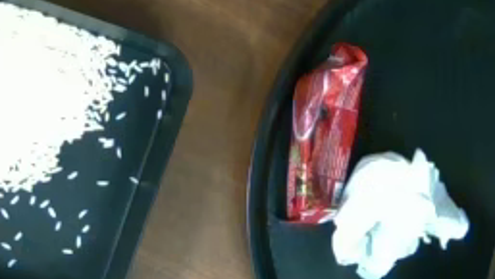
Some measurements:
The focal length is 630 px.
[request] is the red snack wrapper at x=328, y=87 narrow enough for a gripper opening of 70 mm?
[reply] Yes
[request] Is the white napkin at x=401, y=210 too wide for a 44 mm grip?
[reply] Yes
[request] Direction in the image for moving the white napkin at x=401, y=210 to the red snack wrapper at x=328, y=87? Answer up or down.
[reply] Up
